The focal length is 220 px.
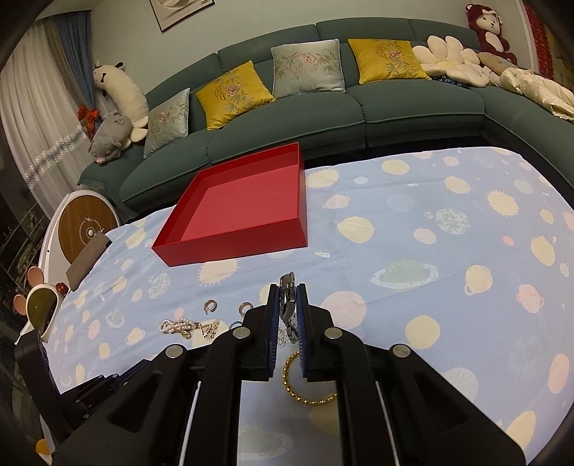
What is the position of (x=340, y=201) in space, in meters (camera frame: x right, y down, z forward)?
(0.080, -0.046, 0.324)

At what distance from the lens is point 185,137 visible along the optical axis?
1.146 metres

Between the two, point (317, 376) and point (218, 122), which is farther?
point (218, 122)

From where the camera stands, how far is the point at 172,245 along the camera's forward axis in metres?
0.292

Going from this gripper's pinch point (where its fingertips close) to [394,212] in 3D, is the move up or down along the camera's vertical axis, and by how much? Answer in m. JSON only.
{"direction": "up", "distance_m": 0.065}

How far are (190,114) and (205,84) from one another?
10.27 inches

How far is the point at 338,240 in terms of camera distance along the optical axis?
27.4cm

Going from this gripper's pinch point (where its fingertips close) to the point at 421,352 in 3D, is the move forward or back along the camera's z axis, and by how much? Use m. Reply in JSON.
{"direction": "forward", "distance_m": 0.019}

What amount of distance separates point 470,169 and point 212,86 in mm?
1397

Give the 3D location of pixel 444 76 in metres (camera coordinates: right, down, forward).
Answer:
(0.876, -0.872, 0.750)

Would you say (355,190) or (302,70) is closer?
(355,190)

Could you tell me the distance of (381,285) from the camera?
21.2cm

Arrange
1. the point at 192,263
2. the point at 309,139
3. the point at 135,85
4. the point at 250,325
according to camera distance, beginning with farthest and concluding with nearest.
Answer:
the point at 135,85
the point at 309,139
the point at 192,263
the point at 250,325

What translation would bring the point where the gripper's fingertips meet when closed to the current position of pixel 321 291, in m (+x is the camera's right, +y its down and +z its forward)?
(0.036, 0.027, 0.101)

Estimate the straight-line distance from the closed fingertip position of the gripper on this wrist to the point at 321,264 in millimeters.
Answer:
133

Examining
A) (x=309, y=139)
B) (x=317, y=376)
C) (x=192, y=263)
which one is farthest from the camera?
(x=309, y=139)

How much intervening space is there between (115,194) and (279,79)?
4.039 ft

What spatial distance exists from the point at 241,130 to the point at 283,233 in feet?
2.662

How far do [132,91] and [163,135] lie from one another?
29.55 inches

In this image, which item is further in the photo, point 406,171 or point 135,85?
point 135,85

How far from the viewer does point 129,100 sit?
1.236 meters

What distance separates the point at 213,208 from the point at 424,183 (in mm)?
393

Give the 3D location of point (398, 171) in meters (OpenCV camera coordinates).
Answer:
(0.193, -0.106, 0.340)

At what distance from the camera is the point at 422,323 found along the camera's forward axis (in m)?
0.167

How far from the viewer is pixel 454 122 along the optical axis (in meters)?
0.689

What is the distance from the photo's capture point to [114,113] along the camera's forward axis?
1061 millimetres

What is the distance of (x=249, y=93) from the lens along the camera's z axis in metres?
1.066
